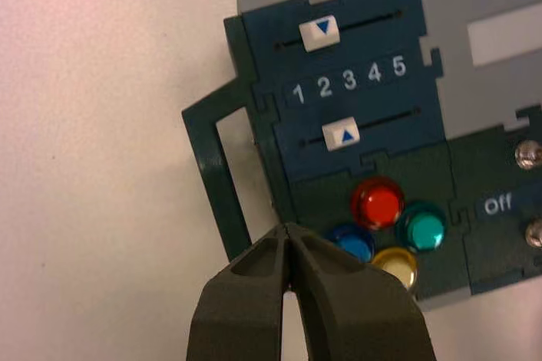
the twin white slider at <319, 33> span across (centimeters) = 1.9
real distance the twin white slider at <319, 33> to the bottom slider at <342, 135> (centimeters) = 5.3
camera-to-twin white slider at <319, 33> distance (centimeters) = 16.8
